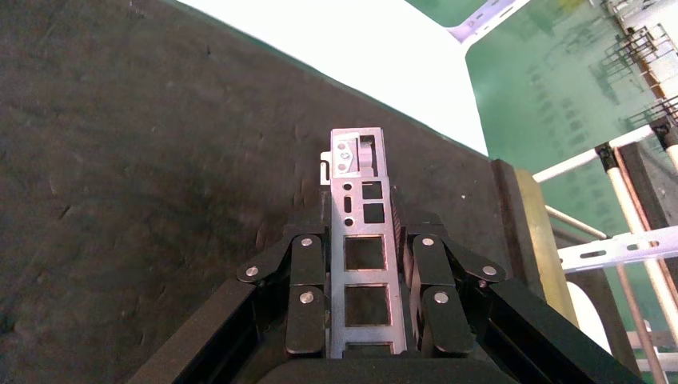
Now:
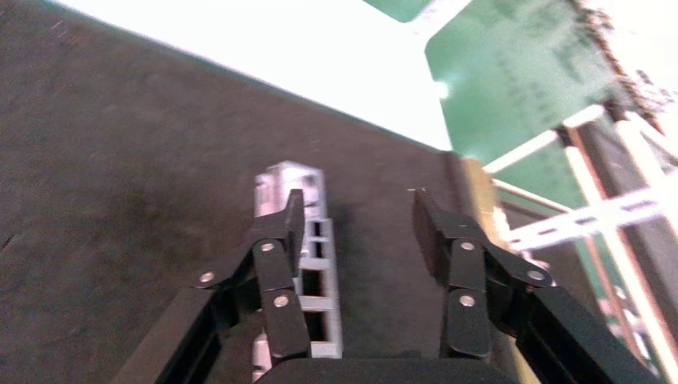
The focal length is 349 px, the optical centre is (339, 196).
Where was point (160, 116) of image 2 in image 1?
[219, 96]
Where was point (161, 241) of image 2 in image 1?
[215, 226]
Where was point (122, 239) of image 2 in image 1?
[176, 220]
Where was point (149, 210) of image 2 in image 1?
[205, 192]
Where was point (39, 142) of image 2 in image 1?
[101, 112]
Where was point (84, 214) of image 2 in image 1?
[140, 190]
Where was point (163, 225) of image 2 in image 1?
[217, 209]
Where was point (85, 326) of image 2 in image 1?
[136, 308]
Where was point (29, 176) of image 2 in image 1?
[89, 145]
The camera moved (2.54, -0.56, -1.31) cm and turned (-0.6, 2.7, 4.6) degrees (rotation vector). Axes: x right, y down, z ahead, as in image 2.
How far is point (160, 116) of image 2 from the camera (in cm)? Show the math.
In image 1: (219, 96)
Lens distortion: small
With the camera's turn undone = (219, 96) rotated by (0.6, -2.7, -4.6) degrees = (192, 101)
Shift in x = 192 − 160 = 32 px
Pixels from centre = 192 − 339 = -147 px
Depth = (focal length × move right − pixels from centre × move ahead) ÷ shift = (349 × 2.54 − (-147) × (-1.31)) ÷ 32 = (886.46 − 192.57) ÷ 32 = 693.89 ÷ 32 = 21.7 cm
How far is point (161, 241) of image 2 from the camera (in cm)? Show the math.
In image 1: (215, 226)
Lens distortion: small
With the camera's turn undone = (215, 226) rotated by (0.6, -2.7, -4.6) degrees = (199, 234)
Shift in x = 199 − 161 = 38 px
Pixels from centre = 199 − 339 = -140 px
Depth = (focal length × move right − pixels from centre × move ahead) ÷ shift = (349 × 2.54 − (-140) × (-1.31)) ÷ 38 = (886.46 − 183.4) ÷ 38 = 703.06 ÷ 38 = 18.5 cm
